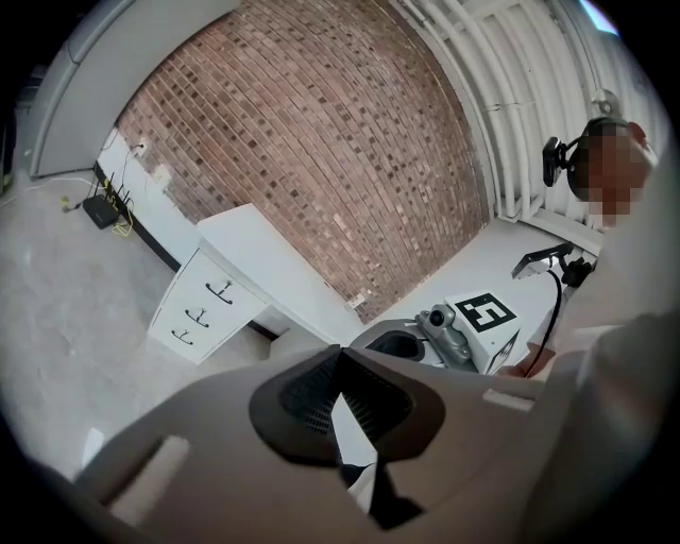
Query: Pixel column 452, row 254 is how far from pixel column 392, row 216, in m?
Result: Just about 0.951m.
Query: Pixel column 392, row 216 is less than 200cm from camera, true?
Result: Yep
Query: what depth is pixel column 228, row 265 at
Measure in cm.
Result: About 46.7cm from the camera.
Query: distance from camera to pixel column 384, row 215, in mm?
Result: Pixel column 384, row 215 sits about 1157mm away.
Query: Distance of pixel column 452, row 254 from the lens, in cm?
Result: Maybe 156.6cm.
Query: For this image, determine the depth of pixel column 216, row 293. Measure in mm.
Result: Approximately 495mm.
